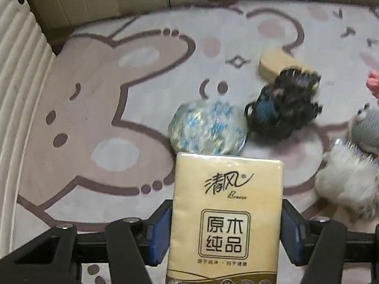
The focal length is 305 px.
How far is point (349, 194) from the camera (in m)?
0.272
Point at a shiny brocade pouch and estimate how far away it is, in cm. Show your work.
Position in the image: (209, 128)
Endpoints: (169, 124), (247, 129)
Apparent size = √((247 - 169)² + (129 - 124)²) = 78 px
True size ≈ 9.0 cm
Distance from the camera = focal length × true size / apparent size = 305 × 9.0 / 78 = 35.2 cm
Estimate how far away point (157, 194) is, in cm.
33.0
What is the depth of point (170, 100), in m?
0.401
